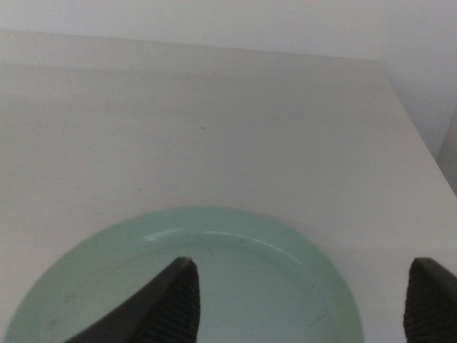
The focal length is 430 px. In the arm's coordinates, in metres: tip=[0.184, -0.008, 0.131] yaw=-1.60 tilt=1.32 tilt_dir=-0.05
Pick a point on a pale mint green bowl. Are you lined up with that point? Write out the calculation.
Pale mint green bowl: pixel (240, 286)
Going straight down, the gripper lands: below the image
Error right in the image ≈ -0.022 m
Error up in the image ≈ 0.100 m
Image right, in the arm's axes = (cos(yaw), sin(yaw)) = (cos(-1.60), sin(-1.60)) = (-0.029, -1.000)
Image up, in the arm's axes = (-sin(yaw), cos(yaw)) = (1.000, -0.029)
Move = error right × image right + error up × image up = -0.022 × (-0.029, -1.000) + 0.100 × (1.000, -0.029) = (0.101, 0.019) m
Target = tip + move = (0.184, -0.008) + (0.101, 0.019) = (0.285, 0.011) m
Length of the move = √(0.101² + 0.019²) = 0.103 m
Lined up (within 0.02 m)? 0.103 ≥ 0.02, so no
